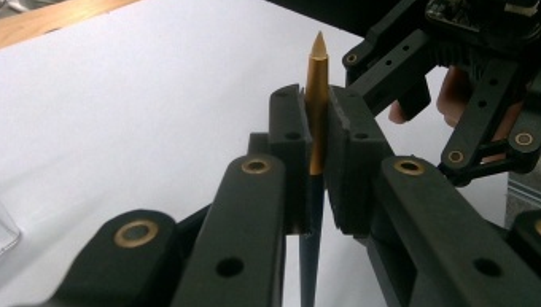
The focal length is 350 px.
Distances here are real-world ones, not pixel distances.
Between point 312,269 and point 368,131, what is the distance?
0.076 m

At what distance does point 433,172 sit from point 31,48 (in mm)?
438

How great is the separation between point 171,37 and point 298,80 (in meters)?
0.168

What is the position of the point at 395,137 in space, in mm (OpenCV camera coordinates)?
(126, -16, 341)

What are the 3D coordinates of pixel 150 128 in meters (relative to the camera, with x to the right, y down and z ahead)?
(-0.106, -0.023, 0.313)

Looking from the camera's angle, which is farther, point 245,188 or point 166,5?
point 166,5

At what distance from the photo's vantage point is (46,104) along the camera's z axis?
0.320 metres

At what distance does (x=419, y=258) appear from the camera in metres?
0.059

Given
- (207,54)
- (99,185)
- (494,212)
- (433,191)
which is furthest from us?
(207,54)

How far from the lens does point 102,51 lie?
1.285 feet

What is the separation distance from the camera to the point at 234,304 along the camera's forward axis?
4.8cm

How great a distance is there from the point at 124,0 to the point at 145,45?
7.00 inches

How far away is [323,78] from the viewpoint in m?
0.104

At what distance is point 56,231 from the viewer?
9.21 inches

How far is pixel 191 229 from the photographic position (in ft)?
0.253

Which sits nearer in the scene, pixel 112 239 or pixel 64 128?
pixel 112 239

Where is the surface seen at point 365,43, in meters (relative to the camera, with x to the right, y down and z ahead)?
(0.049, -0.057, 0.174)

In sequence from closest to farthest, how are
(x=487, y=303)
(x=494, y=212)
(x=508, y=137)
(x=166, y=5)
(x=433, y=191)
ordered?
(x=487, y=303) → (x=433, y=191) → (x=508, y=137) → (x=494, y=212) → (x=166, y=5)

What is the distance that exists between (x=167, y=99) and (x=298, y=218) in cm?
28.5

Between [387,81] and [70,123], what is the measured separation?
269 millimetres

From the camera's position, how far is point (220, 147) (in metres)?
0.305

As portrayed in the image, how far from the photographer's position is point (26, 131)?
29.4 cm

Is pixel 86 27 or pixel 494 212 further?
pixel 86 27
